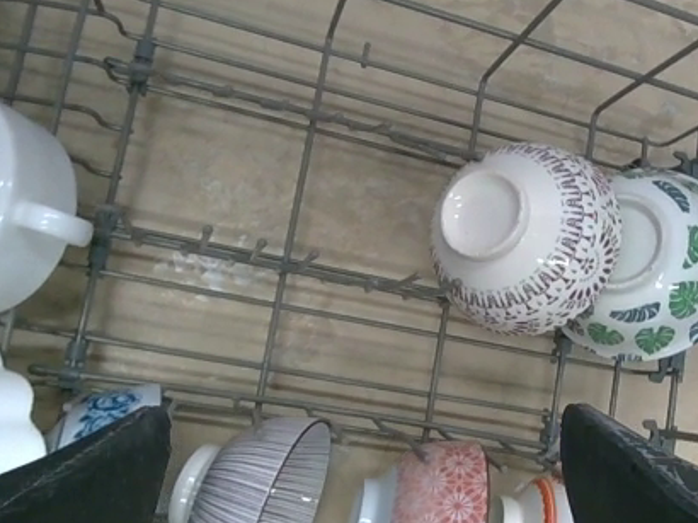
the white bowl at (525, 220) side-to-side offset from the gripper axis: 7.2 cm to the right
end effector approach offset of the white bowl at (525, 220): 17.5 cm
